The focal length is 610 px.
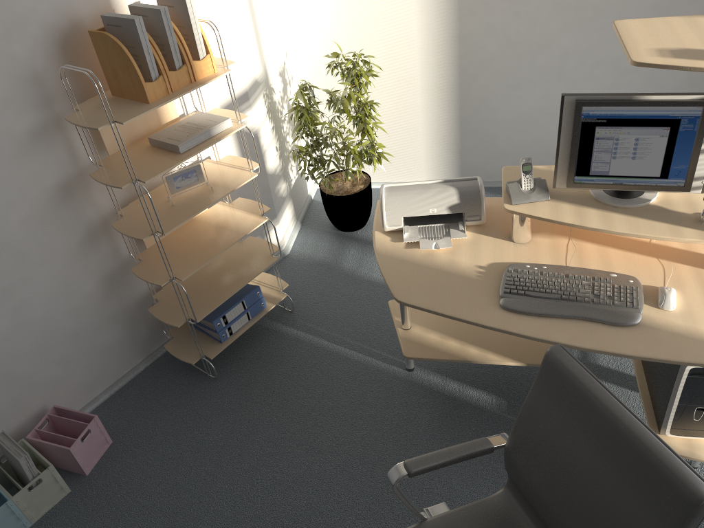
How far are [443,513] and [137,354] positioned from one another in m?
1.94

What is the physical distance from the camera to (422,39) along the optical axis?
3.66m

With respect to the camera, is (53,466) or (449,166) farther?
(449,166)

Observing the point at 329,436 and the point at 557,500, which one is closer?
the point at 557,500

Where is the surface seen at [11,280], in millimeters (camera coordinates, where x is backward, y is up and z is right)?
(-2499, -69, -1396)

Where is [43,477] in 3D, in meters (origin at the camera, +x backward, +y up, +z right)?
(-2.50, -0.88, -1.27)

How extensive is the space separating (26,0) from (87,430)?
1742 millimetres

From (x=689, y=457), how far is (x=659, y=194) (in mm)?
985

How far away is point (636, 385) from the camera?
272cm

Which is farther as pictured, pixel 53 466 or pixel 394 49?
pixel 394 49

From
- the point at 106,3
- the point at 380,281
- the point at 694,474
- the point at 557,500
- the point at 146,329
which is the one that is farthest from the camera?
the point at 380,281

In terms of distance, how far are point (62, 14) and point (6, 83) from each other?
346 millimetres

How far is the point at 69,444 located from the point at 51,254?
2.72 ft

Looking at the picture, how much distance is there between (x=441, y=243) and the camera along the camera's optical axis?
247 centimetres

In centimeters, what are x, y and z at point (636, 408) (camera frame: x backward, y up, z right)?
(-262, -62, 123)

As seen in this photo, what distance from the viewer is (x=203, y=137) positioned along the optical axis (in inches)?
102

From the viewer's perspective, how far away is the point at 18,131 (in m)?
2.35

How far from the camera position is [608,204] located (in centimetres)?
229

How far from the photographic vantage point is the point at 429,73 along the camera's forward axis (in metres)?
3.78

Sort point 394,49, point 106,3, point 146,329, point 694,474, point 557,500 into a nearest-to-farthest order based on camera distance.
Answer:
point 694,474
point 557,500
point 106,3
point 146,329
point 394,49

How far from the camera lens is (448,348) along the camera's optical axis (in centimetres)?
265

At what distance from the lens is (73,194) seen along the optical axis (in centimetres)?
260

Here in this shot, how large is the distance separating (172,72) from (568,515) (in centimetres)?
205
